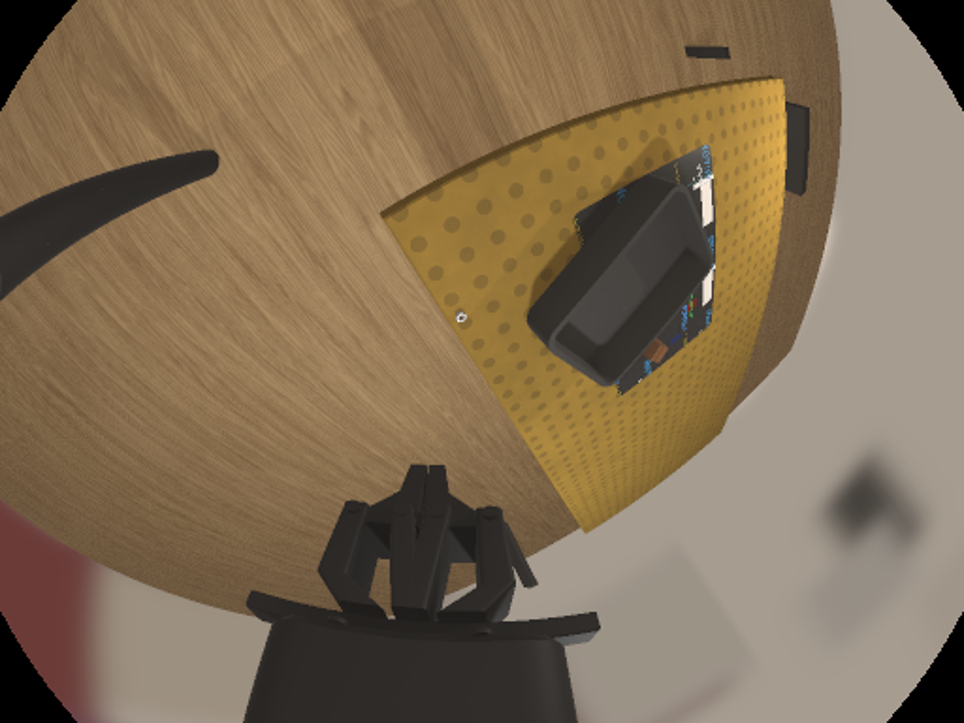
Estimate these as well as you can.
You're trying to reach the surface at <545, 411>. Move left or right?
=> Right for the surface at <545, 411>.
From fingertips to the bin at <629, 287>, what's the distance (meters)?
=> About 0.394 meters straight-line.
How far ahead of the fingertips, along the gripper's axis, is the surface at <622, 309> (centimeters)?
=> I'd say 32.9 centimeters.
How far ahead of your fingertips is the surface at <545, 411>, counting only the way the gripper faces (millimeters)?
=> The surface at <545, 411> is 342 millimeters ahead.
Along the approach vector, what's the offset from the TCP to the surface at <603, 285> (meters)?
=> The surface at <603, 285>: 0.303 meters.
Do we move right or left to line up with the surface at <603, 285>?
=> From what I can see, right.
